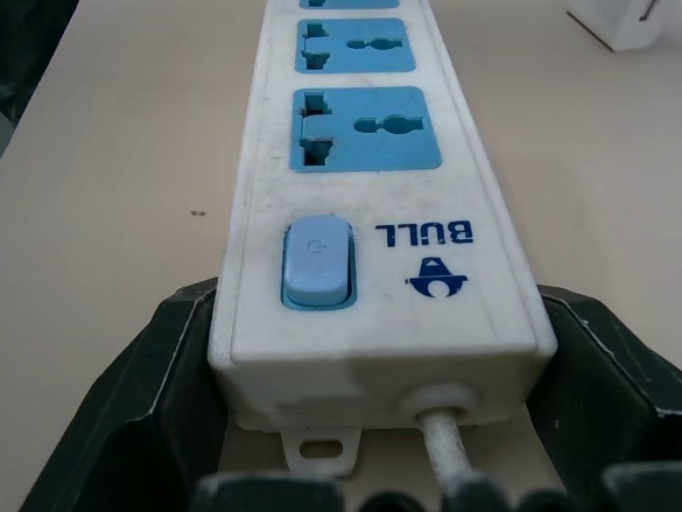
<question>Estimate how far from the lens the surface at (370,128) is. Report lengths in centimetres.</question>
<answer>Estimated at 10.4 centimetres.</answer>
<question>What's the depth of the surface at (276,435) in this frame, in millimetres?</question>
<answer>94 millimetres from the camera.</answer>
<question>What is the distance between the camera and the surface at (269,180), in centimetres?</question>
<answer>That's 9.0 centimetres.</answer>
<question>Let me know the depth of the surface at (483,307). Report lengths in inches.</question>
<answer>Its depth is about 2.9 inches.</answer>
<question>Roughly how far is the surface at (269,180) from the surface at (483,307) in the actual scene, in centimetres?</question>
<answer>They're about 4.6 centimetres apart.</answer>
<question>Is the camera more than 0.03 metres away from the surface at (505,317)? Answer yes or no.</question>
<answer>yes</answer>
